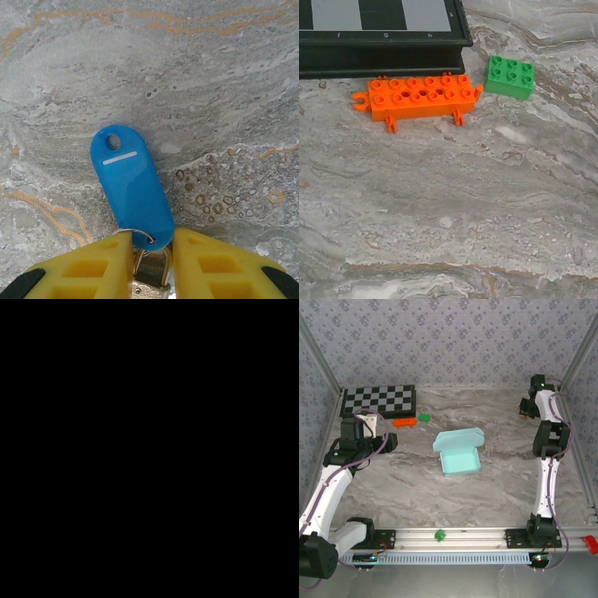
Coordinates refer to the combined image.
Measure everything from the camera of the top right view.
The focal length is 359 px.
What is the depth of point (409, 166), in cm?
32.1
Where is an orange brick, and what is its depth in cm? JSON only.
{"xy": [418, 97], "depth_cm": 32.8}
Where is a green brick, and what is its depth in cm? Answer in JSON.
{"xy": [509, 75], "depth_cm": 36.0}
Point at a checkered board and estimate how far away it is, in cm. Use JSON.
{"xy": [316, 22], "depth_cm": 30.6}
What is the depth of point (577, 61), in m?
0.42
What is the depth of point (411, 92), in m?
0.33
